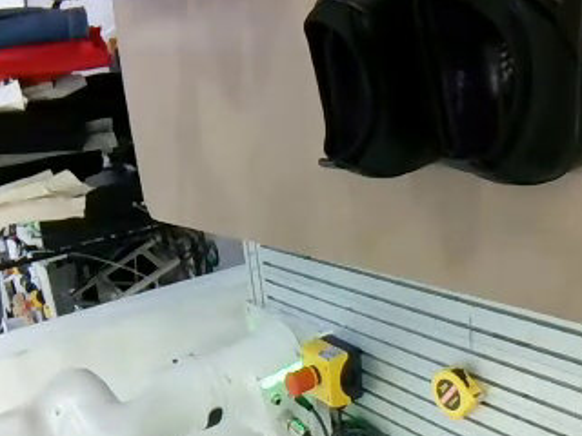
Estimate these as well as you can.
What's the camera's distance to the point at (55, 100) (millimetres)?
1812
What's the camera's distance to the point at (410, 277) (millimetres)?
575
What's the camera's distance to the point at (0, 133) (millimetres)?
1699
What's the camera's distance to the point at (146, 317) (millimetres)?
2050
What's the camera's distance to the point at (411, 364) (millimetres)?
821
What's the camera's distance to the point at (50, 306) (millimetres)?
2833
